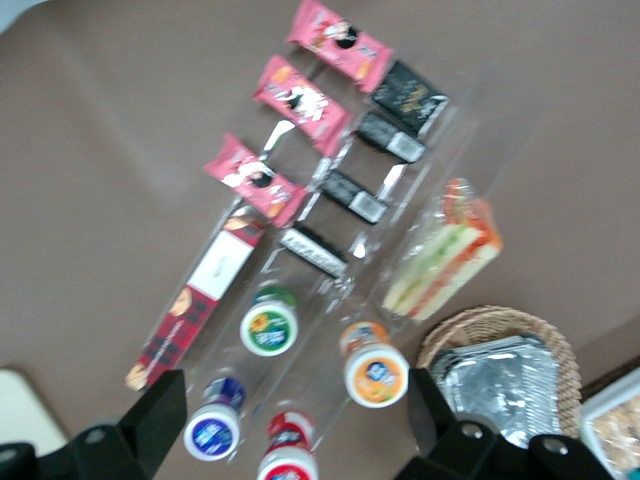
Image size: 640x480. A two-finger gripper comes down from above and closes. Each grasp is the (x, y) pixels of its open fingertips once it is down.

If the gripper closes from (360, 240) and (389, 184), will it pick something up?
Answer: Yes

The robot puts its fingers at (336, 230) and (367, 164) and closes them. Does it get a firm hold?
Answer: Yes

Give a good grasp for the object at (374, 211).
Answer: [[336, 216], [362, 176]]

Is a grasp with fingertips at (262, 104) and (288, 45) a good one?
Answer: No

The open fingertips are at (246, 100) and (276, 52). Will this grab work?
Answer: No

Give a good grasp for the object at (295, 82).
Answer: [[286, 130], [319, 86]]

